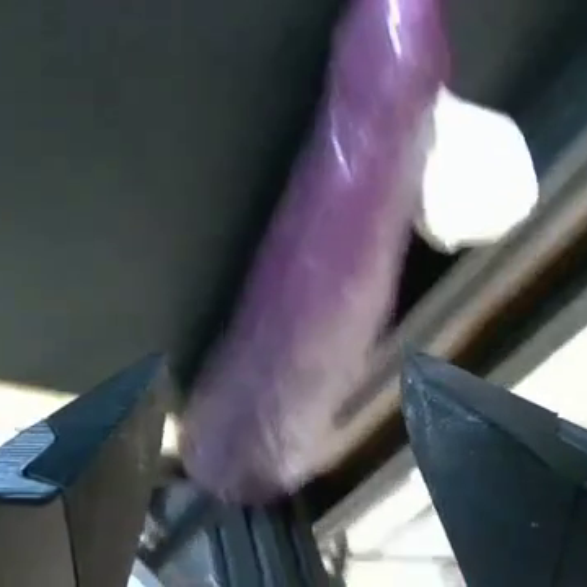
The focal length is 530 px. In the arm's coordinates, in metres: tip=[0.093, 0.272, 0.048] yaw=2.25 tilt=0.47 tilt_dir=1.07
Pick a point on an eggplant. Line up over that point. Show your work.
Eggplant: pixel (297, 375)
Where the gripper would land: (242, 189)
Gap right in the picture ≈ 0.009 m
Gap up in the picture ≈ -0.040 m
Picture right, in the arm's axes = (cos(yaw), sin(yaw)) = (cos(2.25), sin(2.25)) = (-0.628, 0.778)
Picture up, in the arm's axes = (-sin(yaw), cos(yaw)) = (-0.778, -0.628)
Move = gap right * picture right + gap up * picture up = 0.009 * (-0.628, 0.778) + (-0.040) * (-0.778, -0.628) = (0.025, 0.032) m
New position = tip + move = (0.093, 0.272) + (0.025, 0.032) = (0.118, 0.304) m
Distance to move = sqrt(0.025^2 + 0.032^2) = 0.041 m
Already lined up (within 0.02 m)? 0.041 >= 0.02, so no
